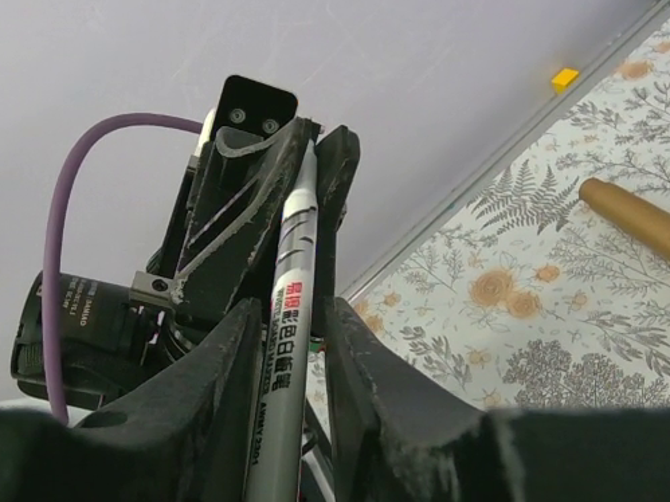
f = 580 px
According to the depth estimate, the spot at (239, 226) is 0.182 meters from the camera.
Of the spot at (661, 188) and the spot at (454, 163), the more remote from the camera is the spot at (454, 163).
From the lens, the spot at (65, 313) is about 0.269 meters away.
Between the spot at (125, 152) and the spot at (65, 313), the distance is 0.367 meters.
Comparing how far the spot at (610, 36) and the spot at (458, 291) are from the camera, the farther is the spot at (610, 36).
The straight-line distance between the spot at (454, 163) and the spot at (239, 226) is 0.629 meters.
